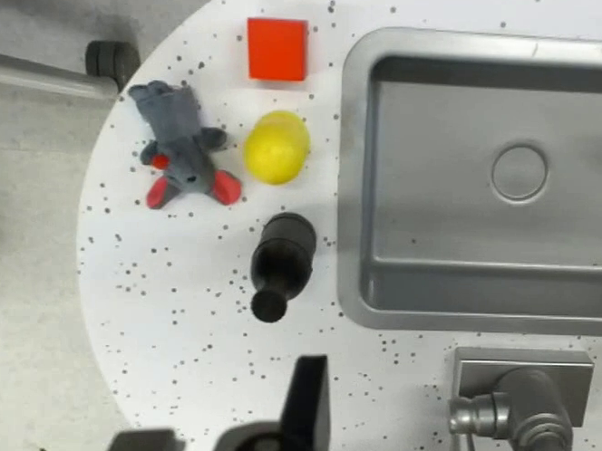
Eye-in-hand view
Which way, left or right in the camera's view, would the red block @ (276, 48) move if kicked on the side turned toward the silver tap?
A) right
B) left
B) left
If the silver tap were pushed sideways until it fit snugly against the grey plush toy, which way would it travel in the photo, left or right?
A) right
B) left
B) left
Would a photo of the sink @ (354, 183) taken from the same distance as one of the red block @ (276, 48) show it larger?
A) no
B) yes
B) yes
In a list sorted by decreasing x-coordinate, would an object exactly at the image centre come after or before the grey plush toy?
A) after
B) before
B) before
